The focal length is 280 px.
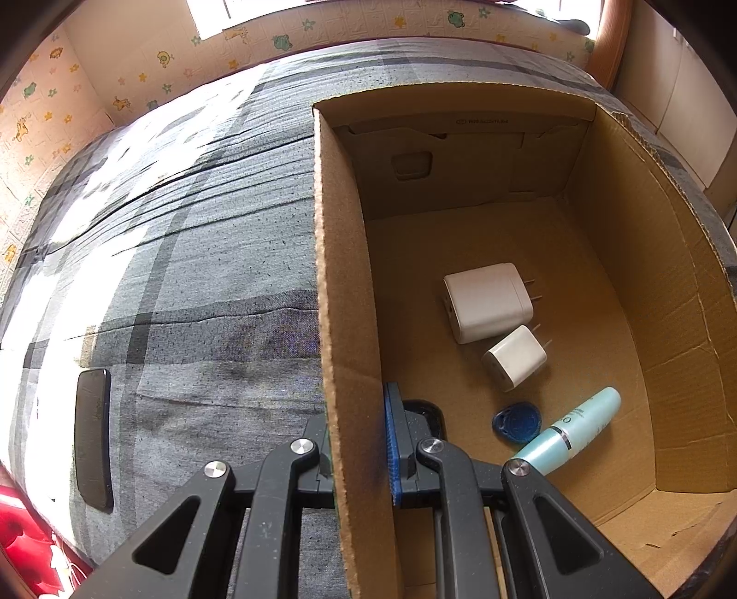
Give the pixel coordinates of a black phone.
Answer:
(92, 442)

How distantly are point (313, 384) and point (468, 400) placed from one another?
9.9cm

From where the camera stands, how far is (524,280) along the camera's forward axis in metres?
0.194

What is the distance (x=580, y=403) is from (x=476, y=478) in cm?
14.0

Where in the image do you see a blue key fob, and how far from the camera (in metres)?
(516, 422), 0.147 metres

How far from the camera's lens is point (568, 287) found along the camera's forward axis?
0.186m

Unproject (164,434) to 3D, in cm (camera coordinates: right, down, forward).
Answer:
(-16.4, 10.5, 16.7)

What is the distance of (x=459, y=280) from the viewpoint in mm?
172

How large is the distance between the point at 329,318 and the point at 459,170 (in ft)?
0.588

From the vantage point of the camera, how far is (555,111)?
0.142 m

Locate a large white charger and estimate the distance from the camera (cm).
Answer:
(486, 301), 16.2 cm

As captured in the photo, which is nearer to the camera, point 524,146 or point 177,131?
point 524,146

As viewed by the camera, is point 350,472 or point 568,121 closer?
point 350,472

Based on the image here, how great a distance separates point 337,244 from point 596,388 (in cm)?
19.6

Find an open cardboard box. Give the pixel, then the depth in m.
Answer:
(343, 322), 0.088 m

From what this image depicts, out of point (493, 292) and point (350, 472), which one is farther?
point (493, 292)

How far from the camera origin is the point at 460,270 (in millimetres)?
205

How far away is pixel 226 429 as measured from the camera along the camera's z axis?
16.6 centimetres

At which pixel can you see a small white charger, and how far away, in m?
[513, 356], 0.145 m

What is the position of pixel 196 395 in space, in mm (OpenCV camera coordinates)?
(-131, 71, 180)

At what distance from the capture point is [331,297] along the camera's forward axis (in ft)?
0.279

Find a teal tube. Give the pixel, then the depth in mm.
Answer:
(568, 430), 121 mm

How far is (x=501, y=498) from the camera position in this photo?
0.059 meters
